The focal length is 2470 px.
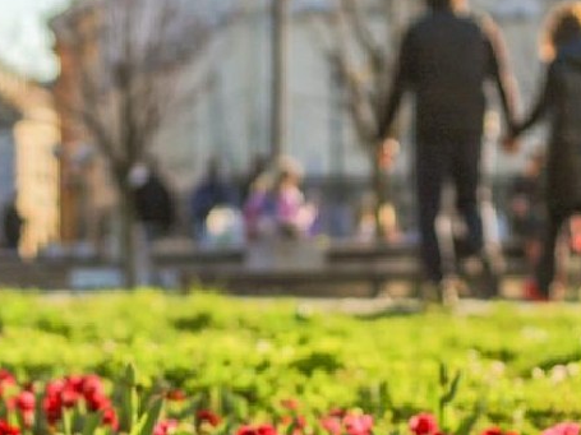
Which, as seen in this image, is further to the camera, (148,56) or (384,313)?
(148,56)

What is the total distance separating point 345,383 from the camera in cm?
765

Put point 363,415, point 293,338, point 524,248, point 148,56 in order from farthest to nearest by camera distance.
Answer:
point 148,56, point 524,248, point 293,338, point 363,415

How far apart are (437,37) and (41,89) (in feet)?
115

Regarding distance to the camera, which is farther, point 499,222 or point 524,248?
point 499,222

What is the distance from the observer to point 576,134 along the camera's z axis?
13.8 m

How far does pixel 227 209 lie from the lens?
1365 inches

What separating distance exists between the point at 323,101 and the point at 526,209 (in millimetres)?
23879

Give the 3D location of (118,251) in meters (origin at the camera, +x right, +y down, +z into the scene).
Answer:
(-2.77, 0.55, 39.63)

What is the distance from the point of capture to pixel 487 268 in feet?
46.2

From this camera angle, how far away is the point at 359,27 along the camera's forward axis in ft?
136

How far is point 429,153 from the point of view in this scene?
45.0ft

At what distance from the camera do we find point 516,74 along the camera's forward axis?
177ft

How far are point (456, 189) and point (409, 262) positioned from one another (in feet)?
28.7

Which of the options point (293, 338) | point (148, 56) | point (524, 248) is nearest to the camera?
point (293, 338)

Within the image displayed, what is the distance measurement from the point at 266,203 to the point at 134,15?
5276 millimetres

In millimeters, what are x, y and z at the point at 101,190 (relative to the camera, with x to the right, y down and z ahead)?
(-6031, -855, 78710)

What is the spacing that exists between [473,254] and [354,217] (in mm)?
38985

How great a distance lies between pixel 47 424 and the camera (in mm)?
6434

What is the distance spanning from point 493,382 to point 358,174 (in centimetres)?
4689

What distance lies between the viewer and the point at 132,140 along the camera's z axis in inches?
1101

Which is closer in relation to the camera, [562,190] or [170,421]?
[170,421]

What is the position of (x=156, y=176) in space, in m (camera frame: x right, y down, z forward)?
(-1.90, -0.58, 34.89)
